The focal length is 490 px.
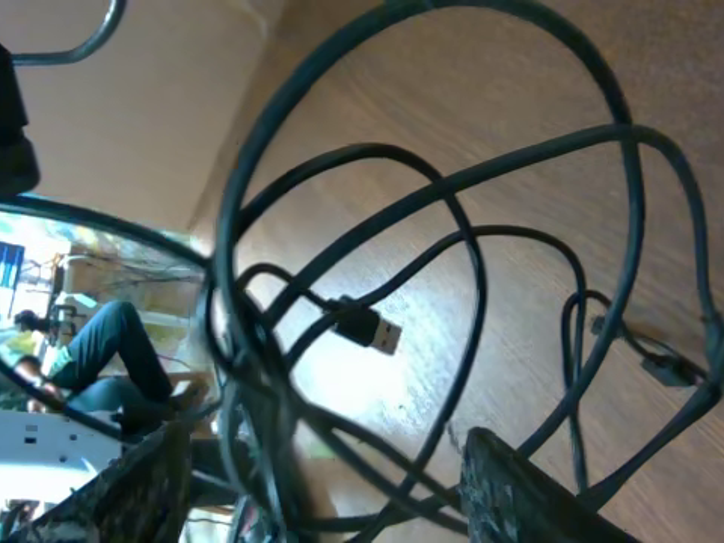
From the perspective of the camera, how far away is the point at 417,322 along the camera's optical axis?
0.390 metres

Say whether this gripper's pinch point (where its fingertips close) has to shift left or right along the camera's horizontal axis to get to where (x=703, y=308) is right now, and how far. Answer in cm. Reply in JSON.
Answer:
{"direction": "right", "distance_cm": 16.6}

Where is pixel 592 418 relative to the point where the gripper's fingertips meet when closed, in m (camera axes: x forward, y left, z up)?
(0.178, -0.131, -0.045)

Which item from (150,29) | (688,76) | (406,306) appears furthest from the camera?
(150,29)

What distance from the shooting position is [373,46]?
530 mm

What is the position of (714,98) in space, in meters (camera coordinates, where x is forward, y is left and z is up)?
(0.260, -0.180, 0.089)

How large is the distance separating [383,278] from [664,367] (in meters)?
0.228

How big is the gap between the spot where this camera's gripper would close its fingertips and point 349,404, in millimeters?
347

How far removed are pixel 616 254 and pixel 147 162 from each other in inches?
29.24

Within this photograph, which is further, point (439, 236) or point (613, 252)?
point (439, 236)

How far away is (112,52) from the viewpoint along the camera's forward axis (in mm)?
685

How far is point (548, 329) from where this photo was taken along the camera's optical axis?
0.997 ft

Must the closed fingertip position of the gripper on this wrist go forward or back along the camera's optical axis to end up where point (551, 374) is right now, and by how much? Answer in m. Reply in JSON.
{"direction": "forward", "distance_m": 0.201}

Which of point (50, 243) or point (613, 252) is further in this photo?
point (50, 243)

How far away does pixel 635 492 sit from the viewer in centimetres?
24.9

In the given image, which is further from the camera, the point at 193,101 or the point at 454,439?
the point at 193,101

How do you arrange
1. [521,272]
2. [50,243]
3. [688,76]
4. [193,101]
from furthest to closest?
[50,243] → [193,101] → [521,272] → [688,76]

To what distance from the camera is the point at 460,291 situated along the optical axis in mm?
362

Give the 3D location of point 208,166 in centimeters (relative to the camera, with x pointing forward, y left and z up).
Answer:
(84.8, 27.1, 18.5)

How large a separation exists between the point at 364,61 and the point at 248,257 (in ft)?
0.962

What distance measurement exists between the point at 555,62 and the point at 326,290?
282 millimetres

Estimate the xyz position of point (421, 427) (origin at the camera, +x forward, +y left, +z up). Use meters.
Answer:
(0.362, -0.043, -0.115)

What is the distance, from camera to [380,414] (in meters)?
0.399

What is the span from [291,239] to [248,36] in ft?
1.274

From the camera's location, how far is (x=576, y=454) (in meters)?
0.274

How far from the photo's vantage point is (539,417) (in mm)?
296

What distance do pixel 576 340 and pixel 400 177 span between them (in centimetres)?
22.0
